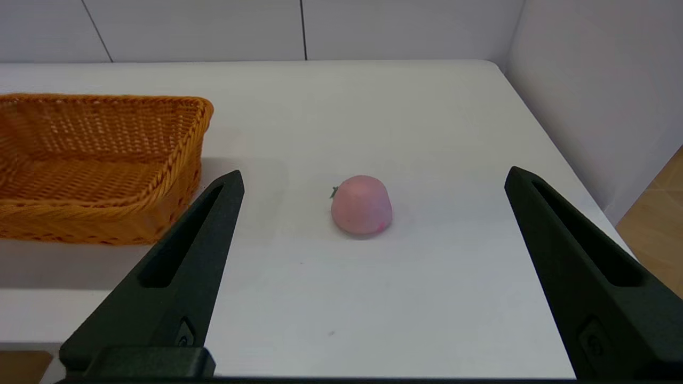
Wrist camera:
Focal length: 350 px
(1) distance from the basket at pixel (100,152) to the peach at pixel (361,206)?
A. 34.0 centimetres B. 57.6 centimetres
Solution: A
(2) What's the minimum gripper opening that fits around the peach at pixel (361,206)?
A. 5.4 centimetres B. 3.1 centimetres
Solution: A
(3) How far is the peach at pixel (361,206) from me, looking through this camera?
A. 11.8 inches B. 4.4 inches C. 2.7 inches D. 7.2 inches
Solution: A
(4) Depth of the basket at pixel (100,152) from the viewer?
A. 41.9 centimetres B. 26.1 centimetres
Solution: A
